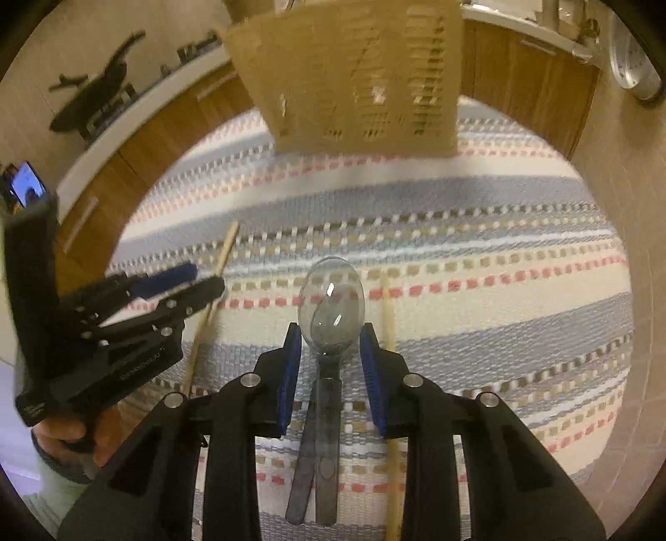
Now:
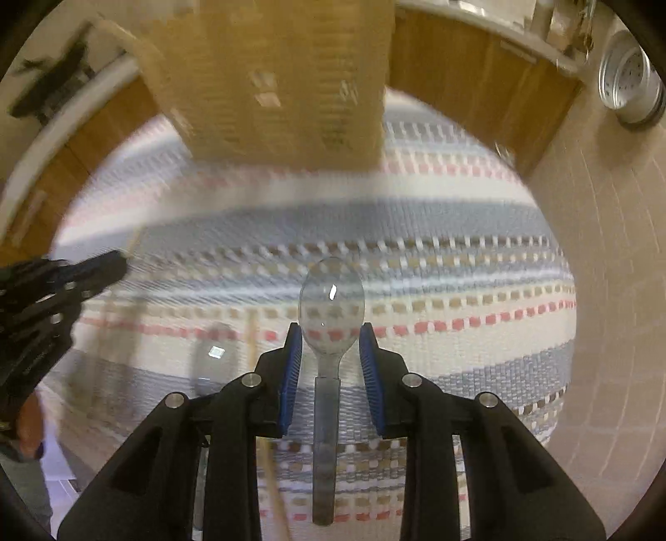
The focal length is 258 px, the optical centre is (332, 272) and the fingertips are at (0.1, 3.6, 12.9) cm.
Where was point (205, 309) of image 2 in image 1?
[286, 280]
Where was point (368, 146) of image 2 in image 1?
[450, 133]
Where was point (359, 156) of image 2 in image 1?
[441, 141]
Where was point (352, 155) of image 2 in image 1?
[435, 141]
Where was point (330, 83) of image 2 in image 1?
[419, 80]
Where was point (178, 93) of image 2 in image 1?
[275, 92]
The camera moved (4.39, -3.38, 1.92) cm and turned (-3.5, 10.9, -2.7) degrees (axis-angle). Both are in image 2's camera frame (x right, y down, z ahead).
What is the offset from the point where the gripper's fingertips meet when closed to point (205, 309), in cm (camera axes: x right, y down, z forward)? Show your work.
Same point in image 1: (286, 280)
Lens distortion: too large to triangulate
Depth ≈ 15.8 cm
Right of the camera ≈ -8.6 cm
Down from the camera ≈ 2.6 cm
From the fingertips = (right, down, depth) − fingertips = (-8.6, 2.6, 15.8) − (0.1, 3.6, 12.9) = (-8.7, -1.0, 2.9) cm
Would the fingertips close on that exact spot? no
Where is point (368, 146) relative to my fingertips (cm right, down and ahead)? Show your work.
Same point in image 1: (450, 133)
Lens distortion: too large to triangulate
Depth ≈ 16.8 cm
Right of the camera ≈ 2.6 cm
Down from the camera ≈ -9.0 cm
From the fingertips = (right, down, depth) − fingertips = (2.6, -9.0, 16.8) − (0.1, 3.6, 12.9) = (2.5, -12.6, 3.9) cm
Would the fingertips close on that exact spot? no
